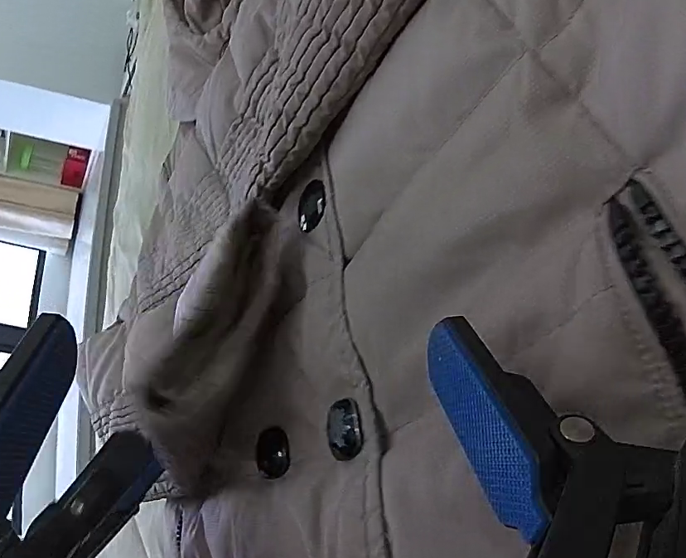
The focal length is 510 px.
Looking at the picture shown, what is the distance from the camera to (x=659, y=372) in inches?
3.90

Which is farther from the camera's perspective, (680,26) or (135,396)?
(135,396)

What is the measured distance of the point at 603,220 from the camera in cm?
11.8

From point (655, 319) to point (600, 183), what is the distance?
38 mm

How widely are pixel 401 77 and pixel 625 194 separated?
0.115 m

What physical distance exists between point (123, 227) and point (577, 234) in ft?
2.227

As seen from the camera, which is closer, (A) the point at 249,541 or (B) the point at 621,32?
(B) the point at 621,32

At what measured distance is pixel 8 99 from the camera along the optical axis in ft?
5.596

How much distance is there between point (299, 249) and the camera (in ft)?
0.861

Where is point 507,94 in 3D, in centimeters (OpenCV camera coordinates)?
(5.3, -5.4, 14.7)

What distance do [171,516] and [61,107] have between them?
2.023 m

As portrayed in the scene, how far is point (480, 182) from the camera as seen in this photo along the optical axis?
15.3 cm

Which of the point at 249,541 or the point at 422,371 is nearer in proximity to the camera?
the point at 422,371

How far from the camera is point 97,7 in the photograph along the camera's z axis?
1.807 meters

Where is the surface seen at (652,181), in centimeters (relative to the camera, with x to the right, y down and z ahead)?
(7.6, -1.9, 10.6)

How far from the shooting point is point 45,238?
221.1 centimetres

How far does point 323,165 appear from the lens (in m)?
0.261

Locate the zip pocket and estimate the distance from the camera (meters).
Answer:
[681, 299], 0.097 meters
